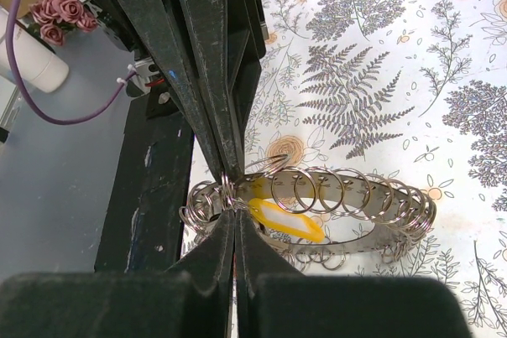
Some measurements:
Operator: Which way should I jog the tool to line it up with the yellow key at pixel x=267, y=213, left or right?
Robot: Right, that's it.
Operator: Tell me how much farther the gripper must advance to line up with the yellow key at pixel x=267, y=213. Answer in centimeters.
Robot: 1.0 centimeters or so.
